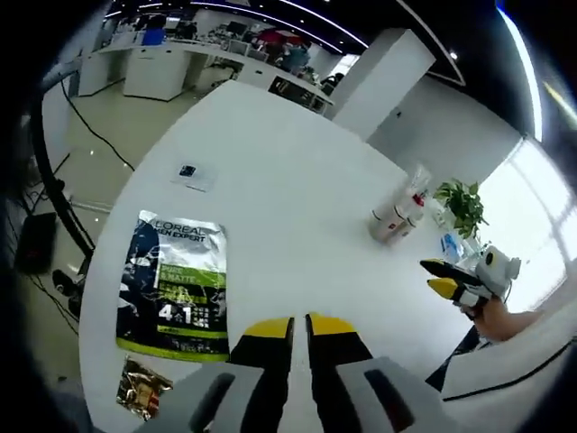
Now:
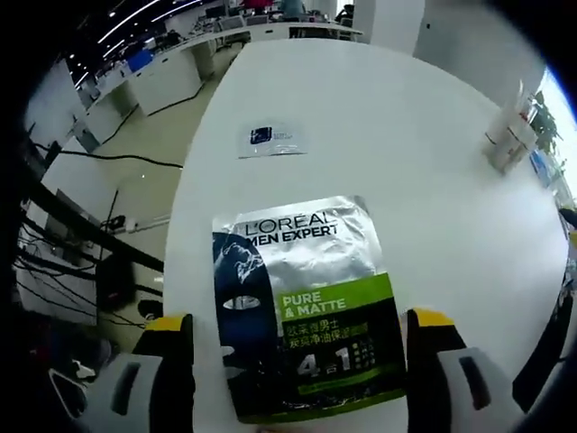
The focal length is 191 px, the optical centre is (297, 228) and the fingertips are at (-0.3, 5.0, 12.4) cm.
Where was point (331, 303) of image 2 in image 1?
[187, 278]
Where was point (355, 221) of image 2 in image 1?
[216, 239]
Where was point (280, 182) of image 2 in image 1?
[184, 204]
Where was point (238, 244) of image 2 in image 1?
[149, 229]
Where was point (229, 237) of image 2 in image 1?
[145, 224]
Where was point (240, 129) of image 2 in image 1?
[179, 160]
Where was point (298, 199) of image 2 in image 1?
[190, 217]
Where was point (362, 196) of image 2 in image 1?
[227, 227]
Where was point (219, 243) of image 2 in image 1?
[139, 225]
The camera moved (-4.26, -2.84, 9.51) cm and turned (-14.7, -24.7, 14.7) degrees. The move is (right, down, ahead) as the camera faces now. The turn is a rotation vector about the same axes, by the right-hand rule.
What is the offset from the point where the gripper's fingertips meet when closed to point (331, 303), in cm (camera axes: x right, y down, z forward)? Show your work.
Match in image 1: (187, 278)
Lens distortion: too large to triangulate
Depth by eye ≈ 11.3 cm
Right of the camera ≈ 2.2 cm
Down from the camera ≈ 4.7 cm
Offset = (right, down, depth) - fingertips = (2.2, 4.7, 11.3) - (-0.3, 5.0, 12.4) = (2.5, -0.3, -1.1) cm
Between the fingers? maybe
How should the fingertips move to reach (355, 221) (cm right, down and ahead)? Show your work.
Match in image 1: (216, 239)
Lens distortion: too large to triangulate
Depth by eye ≈ 13.8 cm
Right of the camera ≈ 4.4 cm
Down from the camera ≈ -0.6 cm
Offset = (right, down, depth) - fingertips = (4.4, -0.6, 13.8) - (-0.3, 5.0, 12.4) = (4.7, -5.6, 1.4) cm
Between the fingers? no
